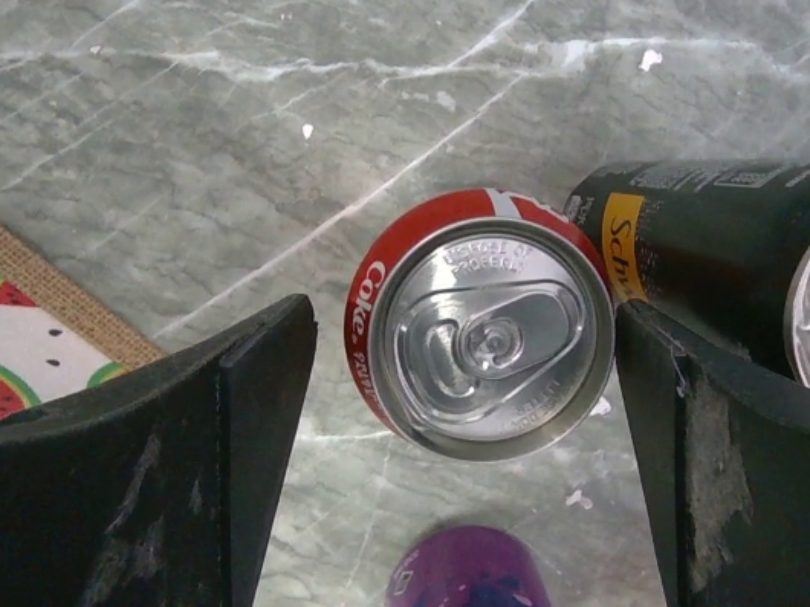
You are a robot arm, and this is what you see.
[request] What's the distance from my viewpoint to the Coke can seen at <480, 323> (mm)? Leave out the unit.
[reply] 128
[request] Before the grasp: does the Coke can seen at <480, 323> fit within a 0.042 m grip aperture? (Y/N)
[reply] N
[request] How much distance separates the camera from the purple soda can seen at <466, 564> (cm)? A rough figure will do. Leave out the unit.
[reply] 22
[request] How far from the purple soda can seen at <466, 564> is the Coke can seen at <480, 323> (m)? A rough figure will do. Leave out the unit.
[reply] 0.14
